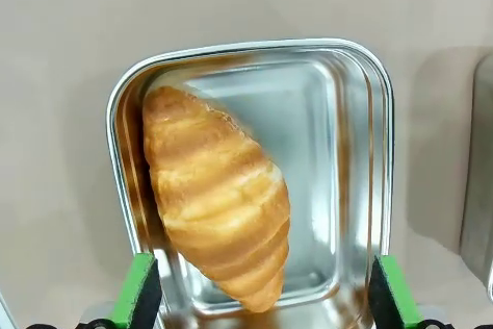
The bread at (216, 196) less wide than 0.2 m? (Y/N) Y.
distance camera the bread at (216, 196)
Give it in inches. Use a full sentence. The depth of the bread at (216, 196) is 6.9 in.
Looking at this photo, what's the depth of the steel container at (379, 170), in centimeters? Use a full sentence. From the viewpoint of this photo, the steel container at (379, 170) is 18.2 cm away.
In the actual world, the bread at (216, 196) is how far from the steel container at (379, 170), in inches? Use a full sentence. In the real scene, the bread at (216, 196) and the steel container at (379, 170) are separated by 3.2 in, point to point.
